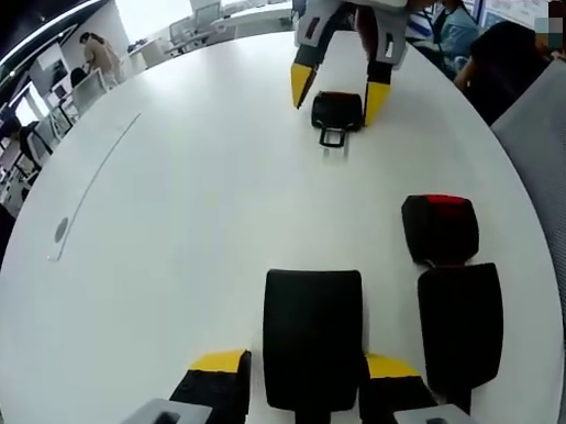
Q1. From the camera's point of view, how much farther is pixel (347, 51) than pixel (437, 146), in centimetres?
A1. 17.7cm

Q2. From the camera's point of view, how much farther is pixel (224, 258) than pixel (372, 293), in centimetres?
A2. 2.8cm

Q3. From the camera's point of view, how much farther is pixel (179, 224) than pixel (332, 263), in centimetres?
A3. 3.5cm

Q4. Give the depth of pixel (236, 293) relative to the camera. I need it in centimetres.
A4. 15.0cm

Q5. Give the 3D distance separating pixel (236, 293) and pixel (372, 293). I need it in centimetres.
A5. 9.1cm

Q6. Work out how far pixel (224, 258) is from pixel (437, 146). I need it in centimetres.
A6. 23.9cm

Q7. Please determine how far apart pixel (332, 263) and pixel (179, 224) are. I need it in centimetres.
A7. 13.0cm

